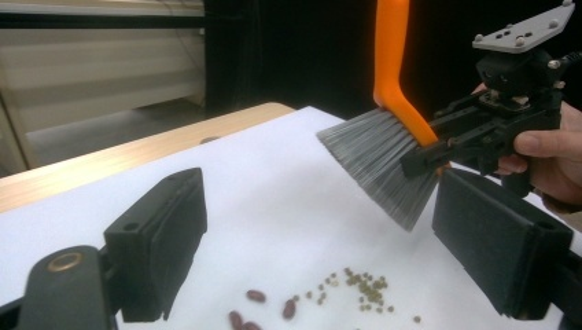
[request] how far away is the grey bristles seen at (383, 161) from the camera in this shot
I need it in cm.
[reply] The camera is 26 centimetres from the grey bristles seen at (383, 161).
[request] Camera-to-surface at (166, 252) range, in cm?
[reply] 7 centimetres or so.
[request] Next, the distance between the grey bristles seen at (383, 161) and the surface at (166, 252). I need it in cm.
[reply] roughly 22 centimetres
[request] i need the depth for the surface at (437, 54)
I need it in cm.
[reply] 80 centimetres from the camera.
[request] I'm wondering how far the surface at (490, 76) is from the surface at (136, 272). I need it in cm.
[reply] Around 29 centimetres, point to point.
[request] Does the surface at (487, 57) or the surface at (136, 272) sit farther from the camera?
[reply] That's the surface at (487, 57).
